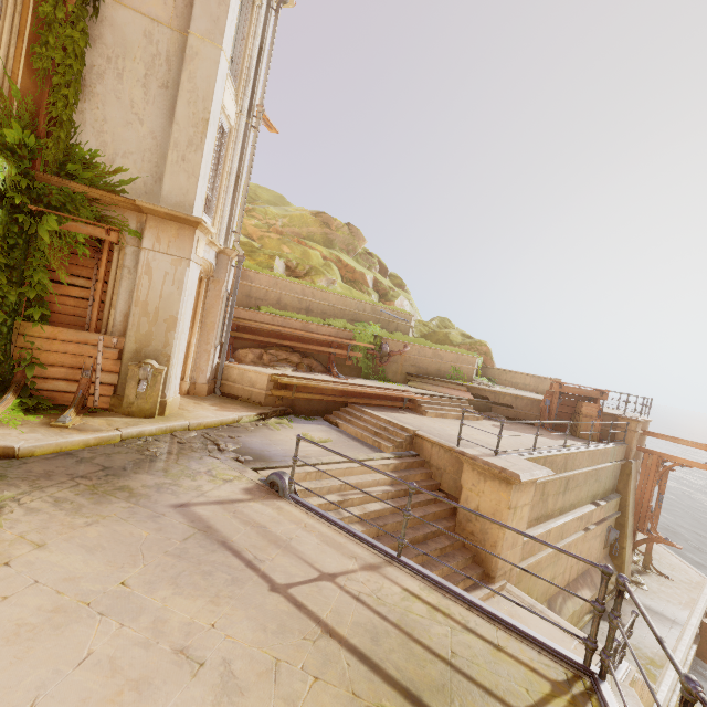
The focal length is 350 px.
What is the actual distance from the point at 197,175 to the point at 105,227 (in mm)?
2250

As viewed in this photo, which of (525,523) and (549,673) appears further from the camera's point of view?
(525,523)

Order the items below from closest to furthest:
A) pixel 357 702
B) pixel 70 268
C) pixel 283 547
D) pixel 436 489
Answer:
pixel 357 702 → pixel 283 547 → pixel 70 268 → pixel 436 489

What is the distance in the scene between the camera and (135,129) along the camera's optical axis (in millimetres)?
7574

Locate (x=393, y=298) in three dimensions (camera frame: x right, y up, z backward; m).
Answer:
(2.98, 4.04, -26.12)

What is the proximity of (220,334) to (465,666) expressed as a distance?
9868 millimetres

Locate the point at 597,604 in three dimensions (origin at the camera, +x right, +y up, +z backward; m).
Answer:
(2.27, -2.34, -3.30)

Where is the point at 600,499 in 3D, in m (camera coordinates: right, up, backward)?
(9.42, -5.59, -13.49)

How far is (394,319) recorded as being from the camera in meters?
18.1

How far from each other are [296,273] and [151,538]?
16.6m

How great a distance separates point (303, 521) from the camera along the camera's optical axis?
5020 mm

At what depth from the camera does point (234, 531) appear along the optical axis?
176 inches

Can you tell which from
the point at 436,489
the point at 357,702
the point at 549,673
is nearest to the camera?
the point at 357,702

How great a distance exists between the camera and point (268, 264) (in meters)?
18.0

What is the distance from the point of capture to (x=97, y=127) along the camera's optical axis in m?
7.32

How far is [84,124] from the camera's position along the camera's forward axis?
722 centimetres

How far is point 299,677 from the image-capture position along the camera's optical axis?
8.99ft

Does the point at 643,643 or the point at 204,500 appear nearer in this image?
the point at 204,500

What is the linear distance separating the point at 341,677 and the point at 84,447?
563 centimetres

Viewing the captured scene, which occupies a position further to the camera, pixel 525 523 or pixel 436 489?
pixel 436 489

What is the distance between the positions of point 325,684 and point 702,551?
122 ft

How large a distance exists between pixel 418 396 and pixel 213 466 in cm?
823

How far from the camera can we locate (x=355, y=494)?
7391 mm
